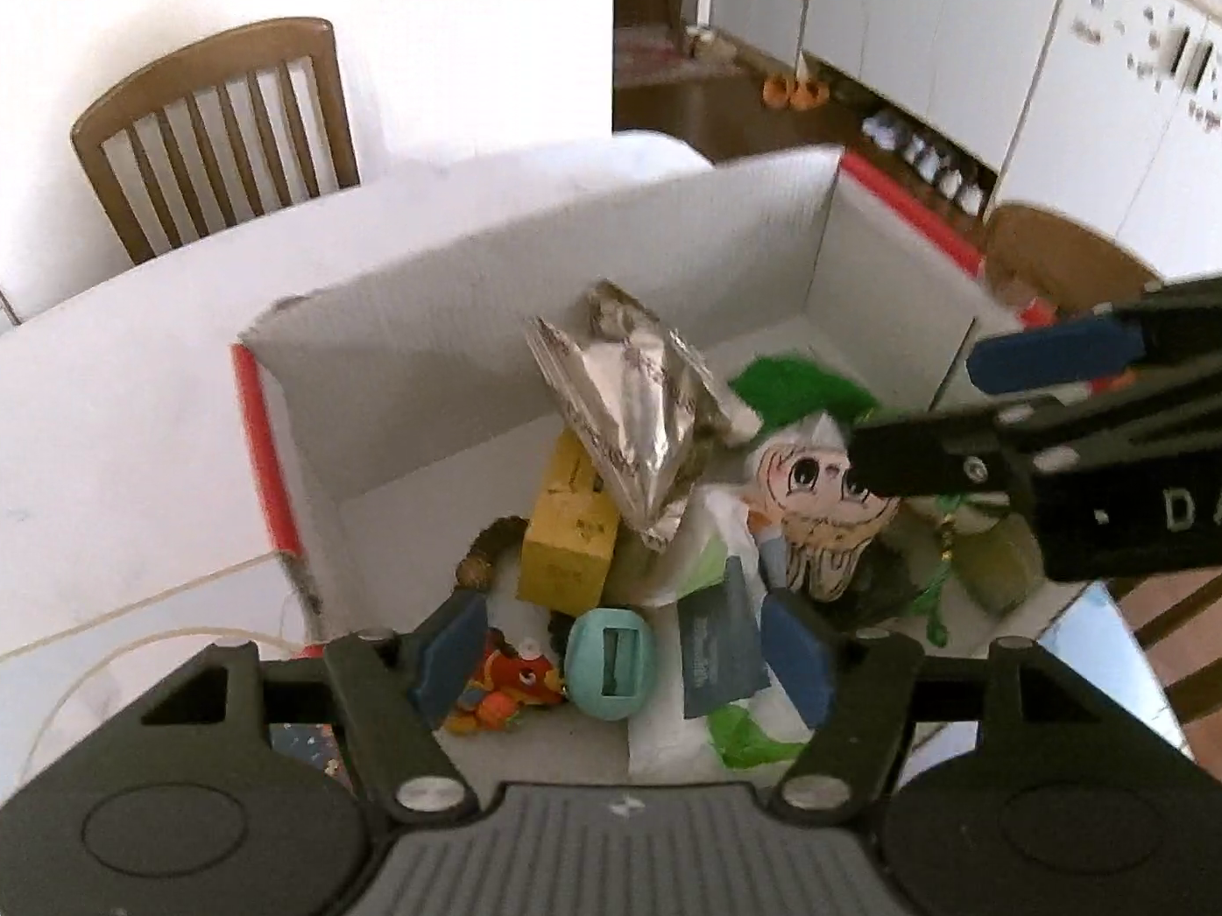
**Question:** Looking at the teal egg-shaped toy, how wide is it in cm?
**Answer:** 3.1 centimeters.

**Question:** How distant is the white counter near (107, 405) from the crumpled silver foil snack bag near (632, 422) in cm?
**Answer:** 34.2 centimeters.

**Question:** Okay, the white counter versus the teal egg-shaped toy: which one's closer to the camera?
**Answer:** The teal egg-shaped toy.

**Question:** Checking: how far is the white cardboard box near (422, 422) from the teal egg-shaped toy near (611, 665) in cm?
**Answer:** 13.4 centimeters.

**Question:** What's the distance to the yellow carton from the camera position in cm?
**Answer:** 22.6 centimeters.

